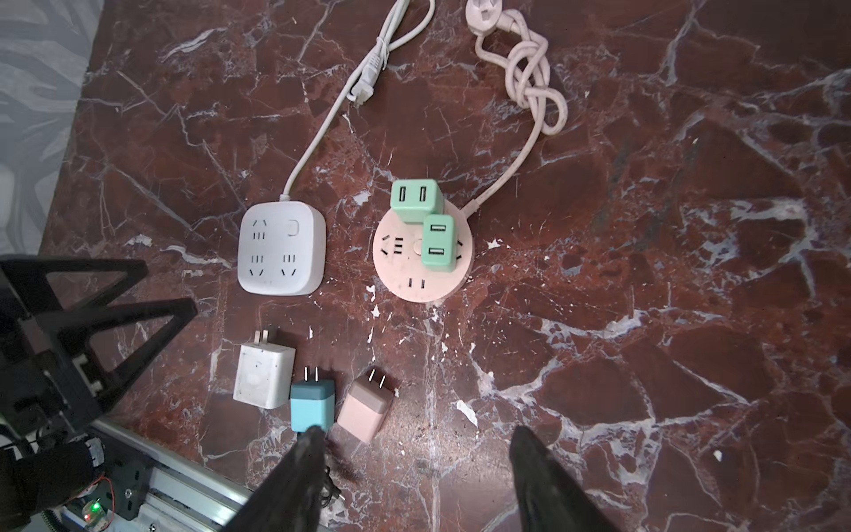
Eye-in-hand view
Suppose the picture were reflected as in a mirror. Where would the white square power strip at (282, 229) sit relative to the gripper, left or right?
right
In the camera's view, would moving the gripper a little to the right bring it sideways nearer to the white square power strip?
no
